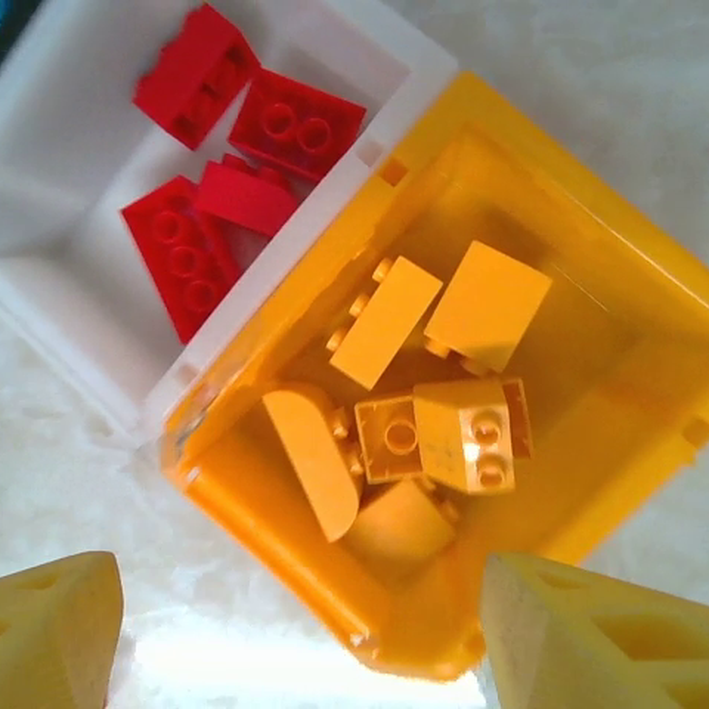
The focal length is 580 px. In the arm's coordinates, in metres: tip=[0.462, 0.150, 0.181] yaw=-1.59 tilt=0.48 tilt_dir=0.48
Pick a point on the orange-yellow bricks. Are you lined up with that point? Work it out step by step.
Orange-yellow bricks: pixel (445, 429)
Going straight down, the gripper lands at: (383, 438)
Gap right in the image ≈ 0.023 m
Gap up in the image ≈ 0.008 m
Image right, in the arm's axes = (cos(yaw), sin(yaw)) = (cos(-1.59), sin(-1.59)) = (-0.019, -1.000)
Image up, in the arm's axes = (-sin(yaw), cos(yaw)) = (1.000, -0.019)
Move = gap right * image right + gap up * image up = 0.023 * (-0.019, -1.000) + 0.008 * (1.000, -0.019) = (0.008, -0.023) m
New position = tip + move = (0.462, 0.150) + (0.008, -0.023) = (0.470, 0.127) m
Length of the move = sqrt(0.008^2 + (-0.023)^2) = 0.024 m
Lined up (within 0.02 m)? 0.024 >= 0.02, so no
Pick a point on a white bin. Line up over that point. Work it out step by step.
White bin: pixel (46, 200)
Going straight down, the gripper lands at: (383, 438)
Gap right in the image ≈ -0.140 m
Gap up in the image ≈ 0.098 m
Image right, in the arm's axes = (cos(yaw), sin(yaw)) = (cos(-1.59), sin(-1.59)) = (-0.019, -1.000)
Image up, in the arm's axes = (-sin(yaw), cos(yaw)) = (1.000, -0.019)
Move = gap right * image right + gap up * image up = -0.140 * (-0.019, -1.000) + 0.098 * (1.000, -0.019) = (0.101, 0.138) m
New position = tip + move = (0.462, 0.150) + (0.101, 0.138) = (0.563, 0.288) m
Length of the move = sqrt(0.101^2 + 0.138^2) = 0.171 m
Lined up before the move (within 0.02 m)? 0.171 >= 0.02, so no
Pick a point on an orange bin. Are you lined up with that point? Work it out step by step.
Orange bin: pixel (631, 347)
Going straight down, the gripper lands at: (383, 438)
Gap right in the image ≈ 0.095 m
Gap up in the image ≈ 0.037 m
Image right, in the arm's axes = (cos(yaw), sin(yaw)) = (cos(-1.59), sin(-1.59)) = (-0.019, -1.000)
Image up, in the arm's axes = (-sin(yaw), cos(yaw)) = (1.000, -0.019)
Move = gap right * image right + gap up * image up = 0.095 * (-0.019, -1.000) + 0.037 * (1.000, -0.019) = (0.035, -0.096) m
New position = tip + move = (0.462, 0.150) + (0.035, -0.096) = (0.497, 0.054) m
Length of the move = sqrt(0.035^2 + (-0.096)^2) = 0.102 m
Lined up (within 0.02 m)? 0.102 >= 0.02, so no
